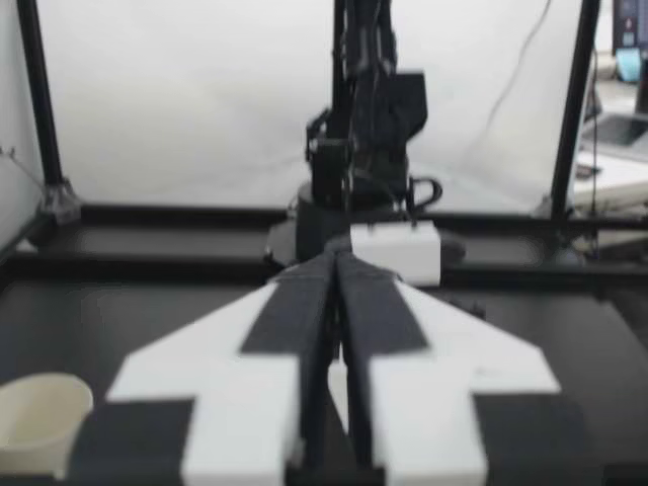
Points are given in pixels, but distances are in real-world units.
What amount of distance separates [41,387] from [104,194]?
53.3cm

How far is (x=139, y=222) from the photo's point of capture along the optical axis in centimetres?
89.6

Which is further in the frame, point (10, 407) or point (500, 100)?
point (500, 100)

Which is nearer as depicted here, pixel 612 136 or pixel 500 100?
pixel 500 100

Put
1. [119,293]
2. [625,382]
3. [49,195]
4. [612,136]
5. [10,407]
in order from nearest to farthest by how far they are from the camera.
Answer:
[10,407]
[625,382]
[119,293]
[49,195]
[612,136]

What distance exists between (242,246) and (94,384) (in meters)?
0.296

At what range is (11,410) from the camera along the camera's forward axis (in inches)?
17.82

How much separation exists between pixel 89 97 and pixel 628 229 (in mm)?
775

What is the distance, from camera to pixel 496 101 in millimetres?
921

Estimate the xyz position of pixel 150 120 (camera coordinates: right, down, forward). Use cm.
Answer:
(-27.6, -16.8, 92.2)

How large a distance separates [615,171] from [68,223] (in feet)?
2.897

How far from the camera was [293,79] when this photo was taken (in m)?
0.914

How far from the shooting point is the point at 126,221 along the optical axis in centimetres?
89.5

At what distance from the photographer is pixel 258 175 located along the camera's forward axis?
3.211 feet

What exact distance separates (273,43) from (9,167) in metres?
0.376

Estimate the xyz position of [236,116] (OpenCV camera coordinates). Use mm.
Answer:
(-155, -176, 935)

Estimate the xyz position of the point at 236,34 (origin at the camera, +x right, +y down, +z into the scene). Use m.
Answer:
(-0.146, -0.278, 0.879)

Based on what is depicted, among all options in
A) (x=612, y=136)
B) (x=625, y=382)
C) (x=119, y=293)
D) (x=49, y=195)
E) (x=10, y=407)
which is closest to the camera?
(x=10, y=407)

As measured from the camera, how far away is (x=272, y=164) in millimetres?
972

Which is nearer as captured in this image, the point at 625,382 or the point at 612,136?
the point at 625,382

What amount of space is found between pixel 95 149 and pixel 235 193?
209 mm

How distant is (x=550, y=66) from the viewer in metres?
0.883

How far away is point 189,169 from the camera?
0.964 meters
